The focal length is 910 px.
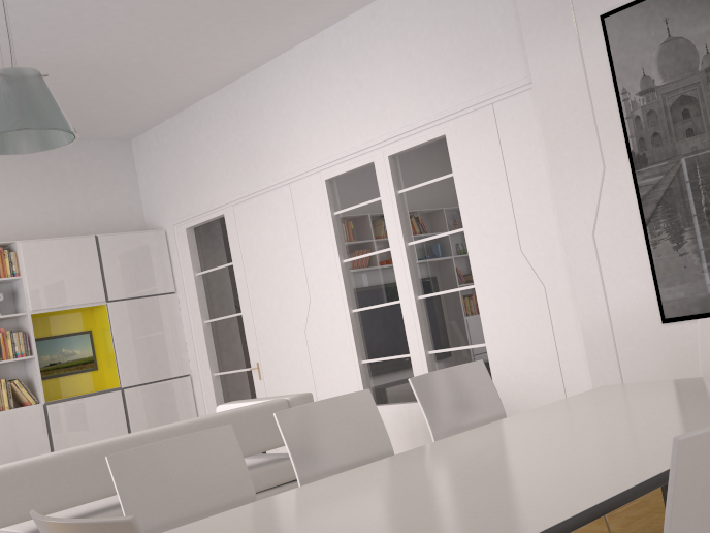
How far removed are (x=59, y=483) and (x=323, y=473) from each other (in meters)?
1.59

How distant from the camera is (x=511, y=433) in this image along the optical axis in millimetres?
3146

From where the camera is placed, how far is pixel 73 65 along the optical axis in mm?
7019

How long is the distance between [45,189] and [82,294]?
1156 mm

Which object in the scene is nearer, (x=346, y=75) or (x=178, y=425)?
(x=178, y=425)

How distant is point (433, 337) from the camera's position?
6.68 meters

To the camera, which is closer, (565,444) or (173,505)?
(565,444)

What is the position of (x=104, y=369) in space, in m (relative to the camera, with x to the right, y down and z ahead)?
(-2.40, 0.99, 8.92)

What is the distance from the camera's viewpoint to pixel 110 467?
2.93 metres

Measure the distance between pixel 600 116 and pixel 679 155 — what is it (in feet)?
1.84

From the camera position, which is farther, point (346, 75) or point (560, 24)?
point (346, 75)

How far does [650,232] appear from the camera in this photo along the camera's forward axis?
5.02 metres

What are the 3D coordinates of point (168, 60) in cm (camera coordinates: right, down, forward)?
(-146, -162, 728)

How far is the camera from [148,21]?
20.9ft

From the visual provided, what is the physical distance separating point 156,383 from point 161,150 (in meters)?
2.30

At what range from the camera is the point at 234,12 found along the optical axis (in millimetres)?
6495

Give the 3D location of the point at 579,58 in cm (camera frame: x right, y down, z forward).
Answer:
(131, -121, 528)

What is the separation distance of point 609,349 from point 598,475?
3.25m

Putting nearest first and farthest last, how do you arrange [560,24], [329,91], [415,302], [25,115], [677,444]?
[677,444] → [25,115] → [560,24] → [415,302] → [329,91]

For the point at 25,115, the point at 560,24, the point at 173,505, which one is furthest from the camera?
the point at 560,24

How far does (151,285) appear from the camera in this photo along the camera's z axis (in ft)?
29.8

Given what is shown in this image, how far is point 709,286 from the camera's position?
4.79 m

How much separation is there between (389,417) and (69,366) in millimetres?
3388
